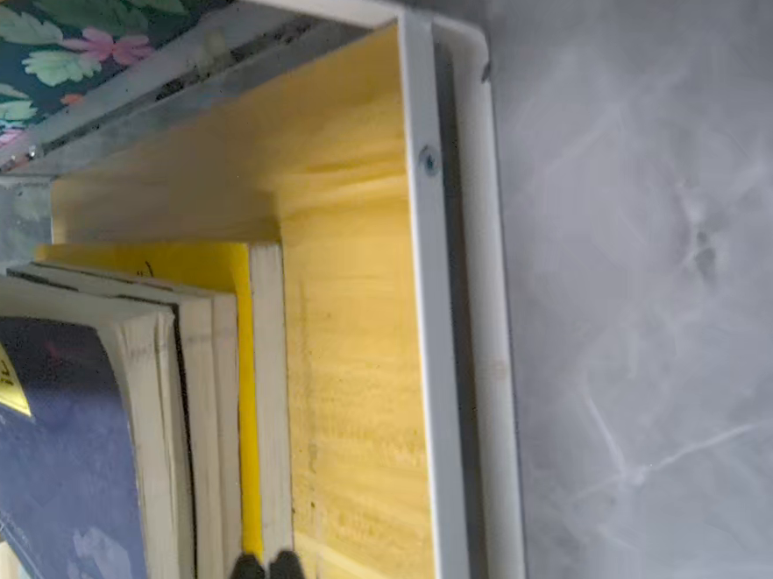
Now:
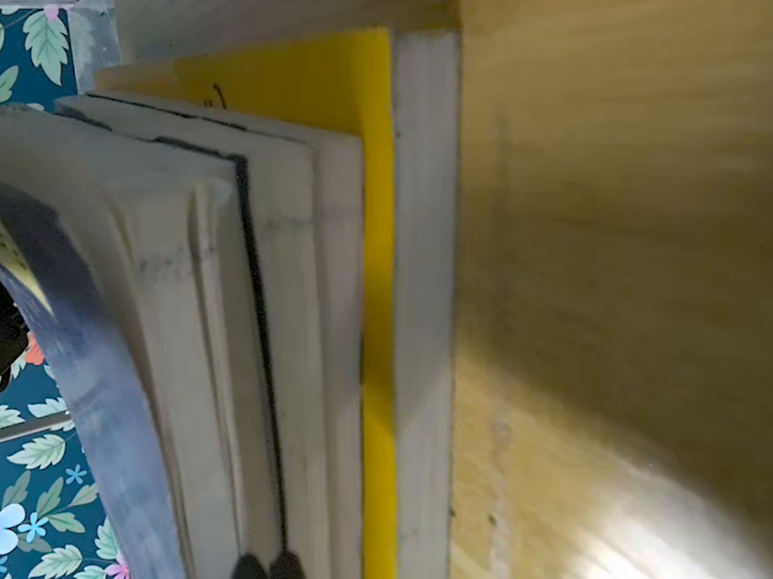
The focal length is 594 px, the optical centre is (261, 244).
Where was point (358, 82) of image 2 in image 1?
[233, 267]
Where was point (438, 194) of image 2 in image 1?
[275, 323]
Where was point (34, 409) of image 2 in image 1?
out of view
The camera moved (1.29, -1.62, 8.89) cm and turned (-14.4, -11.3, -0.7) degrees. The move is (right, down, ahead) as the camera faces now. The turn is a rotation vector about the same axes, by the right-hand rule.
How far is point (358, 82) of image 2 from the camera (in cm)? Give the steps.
Match in image 1: (233, 267)
Lens distortion: small, but non-square pixels can throw off triangulation
Estimated depth ≈ 9.6 cm
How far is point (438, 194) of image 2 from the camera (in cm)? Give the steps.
Match in image 1: (275, 323)
Lens distortion: small
With the camera's turn undone = (275, 323) rotated by (14.4, 11.3, 0.7) degrees = (395, 173)
Parallax in x = 395 - 438 = -43 px
Pixels from centre = 395 - 261 = 134 px
Depth = (focal length * move right - pixels from centre * move ahead) / parallax = (594 * 1.29 - 134 * 8.89) / (-43) = (766.26 - 1191.26) / (-43) = -425 / (-43) = 9.9 cm
